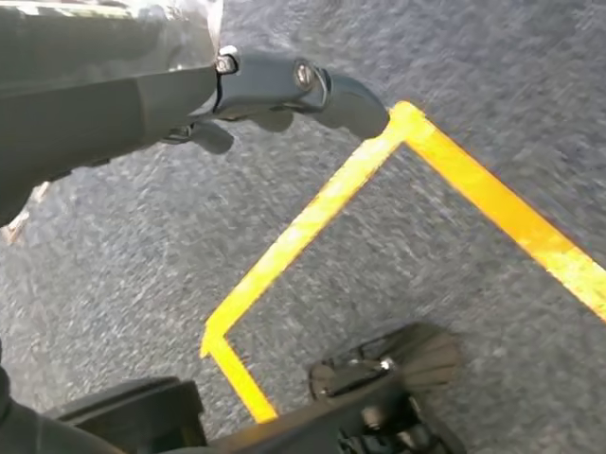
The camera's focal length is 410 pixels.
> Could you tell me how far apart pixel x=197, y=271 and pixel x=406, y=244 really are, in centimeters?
38.3cm
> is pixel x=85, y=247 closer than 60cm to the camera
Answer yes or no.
No
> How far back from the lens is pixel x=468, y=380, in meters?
0.568m
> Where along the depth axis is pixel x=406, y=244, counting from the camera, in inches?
24.3in
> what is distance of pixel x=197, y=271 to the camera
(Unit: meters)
0.758m
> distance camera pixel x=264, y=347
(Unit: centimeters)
69.0cm
